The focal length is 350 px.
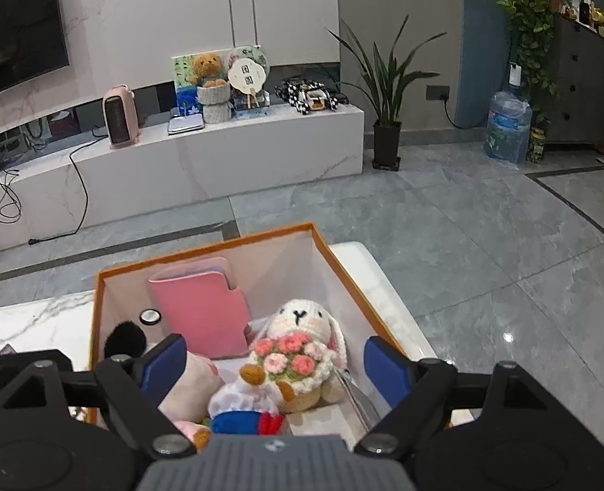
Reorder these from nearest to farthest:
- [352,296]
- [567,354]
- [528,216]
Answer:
[352,296]
[567,354]
[528,216]

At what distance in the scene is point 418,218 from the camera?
1.321 metres

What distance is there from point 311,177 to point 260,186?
0.766 ft

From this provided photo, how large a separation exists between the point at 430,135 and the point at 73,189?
1.878 metres

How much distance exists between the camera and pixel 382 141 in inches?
63.11

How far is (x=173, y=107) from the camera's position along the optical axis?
1.510 m

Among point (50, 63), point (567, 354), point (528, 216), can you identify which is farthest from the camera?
point (528, 216)

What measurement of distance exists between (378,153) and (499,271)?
83.6 centimetres

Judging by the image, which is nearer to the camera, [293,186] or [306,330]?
[306,330]

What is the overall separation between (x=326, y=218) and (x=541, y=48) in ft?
5.624

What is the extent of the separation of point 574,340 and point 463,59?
5.325 feet

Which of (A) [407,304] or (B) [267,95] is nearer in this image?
(A) [407,304]

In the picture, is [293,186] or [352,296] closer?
[352,296]

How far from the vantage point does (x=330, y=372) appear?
0.886ft

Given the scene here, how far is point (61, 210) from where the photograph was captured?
1256 mm

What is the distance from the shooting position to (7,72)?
3.176 ft

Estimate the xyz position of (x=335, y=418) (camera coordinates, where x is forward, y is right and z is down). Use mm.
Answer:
(283, 31, 149)

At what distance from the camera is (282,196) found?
4.835 ft

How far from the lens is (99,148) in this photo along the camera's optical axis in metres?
1.267

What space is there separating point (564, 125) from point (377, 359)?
253.8 cm

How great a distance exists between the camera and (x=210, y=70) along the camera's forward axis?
131.2cm

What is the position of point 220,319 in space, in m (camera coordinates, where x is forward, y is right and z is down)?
(0.325, -0.077, 0.070)

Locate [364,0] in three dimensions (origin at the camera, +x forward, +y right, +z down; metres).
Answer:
(1.398, 0.321, -1.175)
